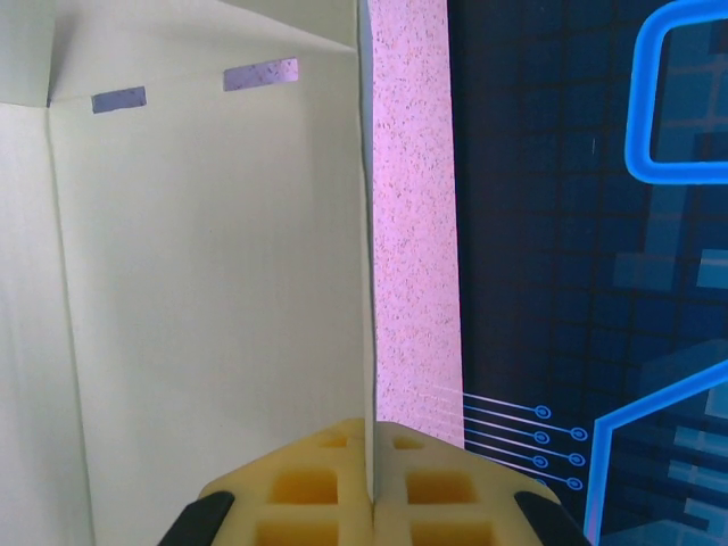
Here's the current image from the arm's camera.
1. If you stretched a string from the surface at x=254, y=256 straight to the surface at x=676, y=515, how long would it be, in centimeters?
54.8 centimeters
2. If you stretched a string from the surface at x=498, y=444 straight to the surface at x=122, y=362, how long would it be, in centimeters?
49.9 centimeters
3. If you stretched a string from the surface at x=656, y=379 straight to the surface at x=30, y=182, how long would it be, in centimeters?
50.0 centimeters
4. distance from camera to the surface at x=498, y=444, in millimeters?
551 millimeters
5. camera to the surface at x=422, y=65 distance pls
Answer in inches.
13.7 inches
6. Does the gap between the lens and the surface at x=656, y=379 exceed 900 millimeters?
no
